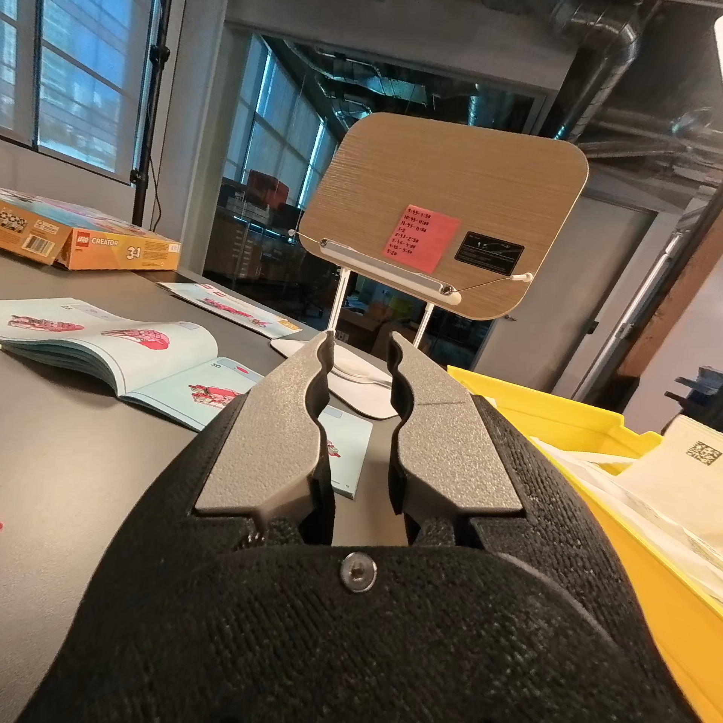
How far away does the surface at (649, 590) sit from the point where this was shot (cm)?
It's 10.5 centimetres away.

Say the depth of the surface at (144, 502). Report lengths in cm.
I'd estimate 6.5 centimetres.

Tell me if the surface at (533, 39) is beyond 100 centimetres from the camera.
Yes

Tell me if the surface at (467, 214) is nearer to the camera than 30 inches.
Yes

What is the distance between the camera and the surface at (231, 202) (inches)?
Somewhere near 139.4 inches.

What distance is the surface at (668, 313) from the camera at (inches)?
It's 85.4 inches away.

